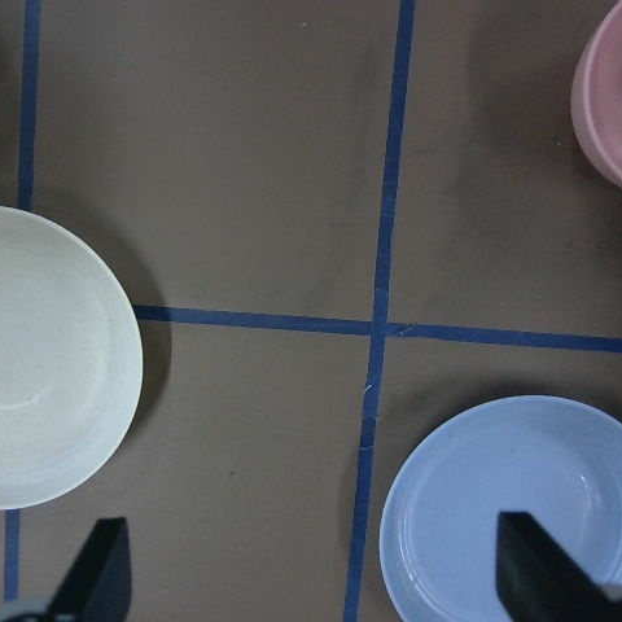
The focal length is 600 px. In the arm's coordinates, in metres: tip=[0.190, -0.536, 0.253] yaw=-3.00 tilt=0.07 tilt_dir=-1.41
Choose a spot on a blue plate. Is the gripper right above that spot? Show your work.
Blue plate: at (553, 459)
Spot straight below the gripper: (283, 378)
Gap right in the picture ≈ 0.190 m
Gap up in the picture ≈ -0.061 m
Picture right, in the arm's axes = (cos(yaw), sin(yaw)) = (cos(-3.00), sin(-3.00)) = (-0.990, -0.141)
Picture up, in the arm's axes = (-sin(yaw), cos(yaw)) = (0.141, -0.990)
Move = gap right · picture right + gap up · picture up = 0.190 · (-0.990, -0.141) + (-0.061) · (0.141, -0.990) = (-0.197, 0.034) m
Target = tip + move = (0.190, -0.536) + (-0.197, 0.034) = (-0.007, -0.502) m
Distance to move = √((-0.197)² + 0.034²) = 0.200 m
Lined up (within 0.02 m)? 0.200 ≥ 0.02, so no
